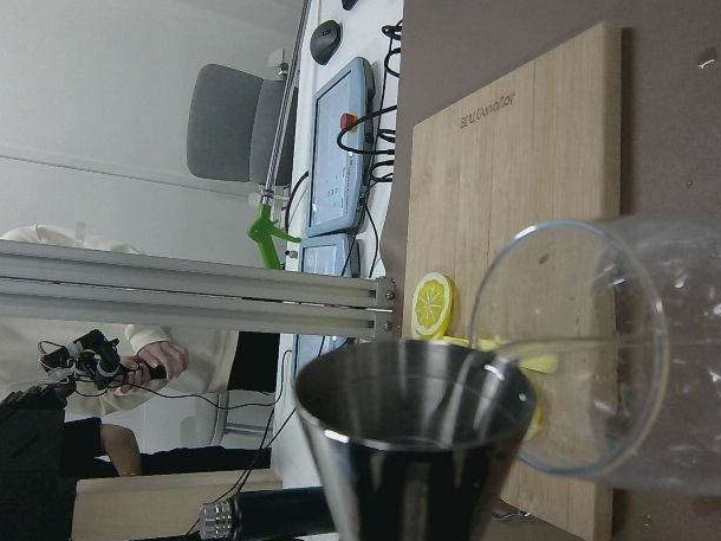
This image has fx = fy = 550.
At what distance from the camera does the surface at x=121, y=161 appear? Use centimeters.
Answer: 232.9 cm
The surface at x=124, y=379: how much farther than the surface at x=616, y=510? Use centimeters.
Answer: 85.5 cm
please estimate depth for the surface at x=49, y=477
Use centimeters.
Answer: 98.5 cm
